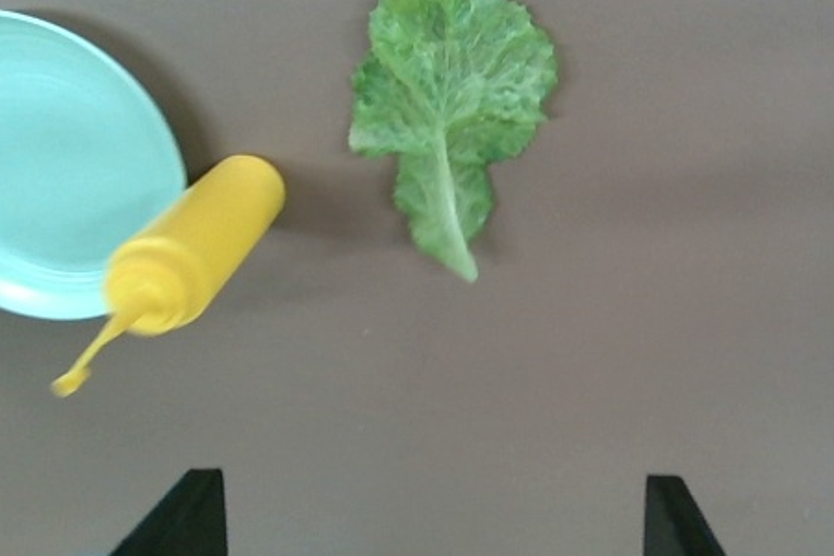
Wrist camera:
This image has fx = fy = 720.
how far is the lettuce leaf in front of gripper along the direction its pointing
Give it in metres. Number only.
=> 0.262
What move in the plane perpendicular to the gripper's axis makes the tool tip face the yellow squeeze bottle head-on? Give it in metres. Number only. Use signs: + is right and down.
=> [-0.133, -0.020]
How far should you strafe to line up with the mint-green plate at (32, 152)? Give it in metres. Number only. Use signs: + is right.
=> -0.274
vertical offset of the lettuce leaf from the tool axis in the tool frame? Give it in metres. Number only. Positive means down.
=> -0.114
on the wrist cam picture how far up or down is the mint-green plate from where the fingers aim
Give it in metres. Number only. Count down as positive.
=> -0.074
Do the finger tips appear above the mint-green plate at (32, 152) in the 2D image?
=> no
